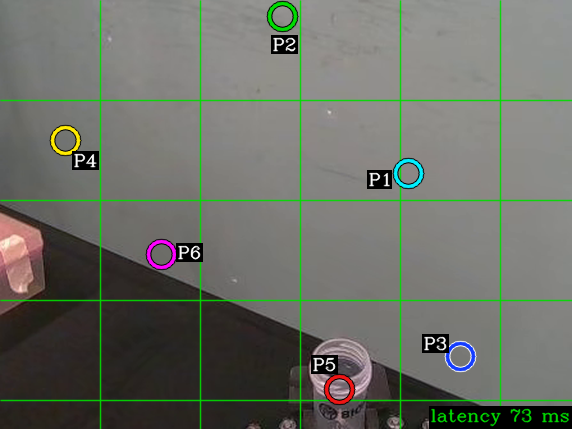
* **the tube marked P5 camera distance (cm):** 14.2
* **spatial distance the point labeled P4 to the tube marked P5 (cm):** 92.1
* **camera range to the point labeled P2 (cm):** 66.8
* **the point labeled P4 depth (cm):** 94.2
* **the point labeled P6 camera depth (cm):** 97.0
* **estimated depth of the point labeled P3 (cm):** 78.3
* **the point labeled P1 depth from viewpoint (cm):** 68.4
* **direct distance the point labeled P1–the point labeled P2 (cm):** 27.2
